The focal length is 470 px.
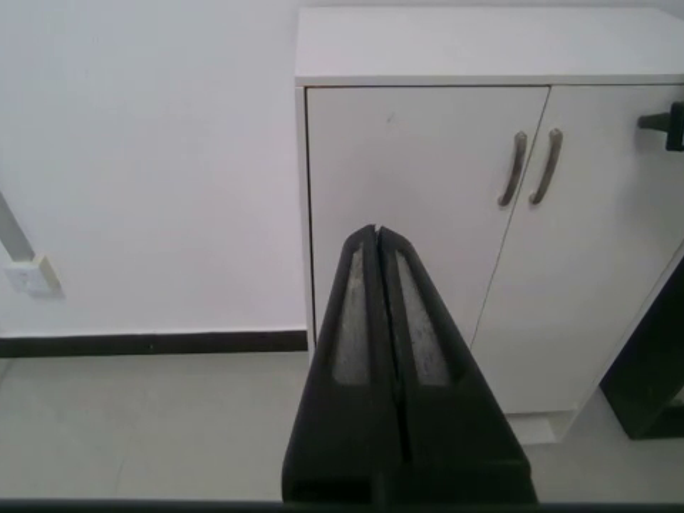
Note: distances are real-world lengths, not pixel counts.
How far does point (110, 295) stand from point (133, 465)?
0.337 metres

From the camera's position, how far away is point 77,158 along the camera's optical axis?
75.4cm

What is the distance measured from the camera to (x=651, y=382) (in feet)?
2.767

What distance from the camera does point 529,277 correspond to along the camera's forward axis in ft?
2.020

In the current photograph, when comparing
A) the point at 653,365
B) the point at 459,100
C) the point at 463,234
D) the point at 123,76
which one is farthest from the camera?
the point at 653,365

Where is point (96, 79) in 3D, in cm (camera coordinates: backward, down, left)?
(-67.5, -25.8, 35.7)

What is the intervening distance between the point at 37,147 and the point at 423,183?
24.56 inches

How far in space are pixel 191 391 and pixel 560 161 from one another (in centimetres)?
84.6

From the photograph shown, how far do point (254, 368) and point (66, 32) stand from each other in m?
0.713

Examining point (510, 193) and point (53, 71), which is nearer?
point (510, 193)

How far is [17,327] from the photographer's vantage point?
3.277ft

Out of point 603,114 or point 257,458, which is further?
point 257,458

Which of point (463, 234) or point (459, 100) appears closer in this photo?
point (459, 100)

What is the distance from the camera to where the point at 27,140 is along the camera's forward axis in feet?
2.395

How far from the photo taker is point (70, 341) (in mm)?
1025

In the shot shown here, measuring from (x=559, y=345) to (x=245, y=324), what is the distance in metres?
0.629

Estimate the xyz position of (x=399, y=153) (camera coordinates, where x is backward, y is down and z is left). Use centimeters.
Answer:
(-48.1, -10.6, -5.9)

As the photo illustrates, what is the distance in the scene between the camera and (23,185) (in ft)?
2.557

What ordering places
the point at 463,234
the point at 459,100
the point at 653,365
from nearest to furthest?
the point at 459,100, the point at 463,234, the point at 653,365

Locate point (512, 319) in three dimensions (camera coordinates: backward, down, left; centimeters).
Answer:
(-66.9, 9.0, -24.3)

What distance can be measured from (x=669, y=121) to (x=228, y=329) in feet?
2.838

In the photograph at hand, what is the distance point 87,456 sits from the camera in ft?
2.971

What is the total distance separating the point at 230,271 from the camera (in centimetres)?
92.6
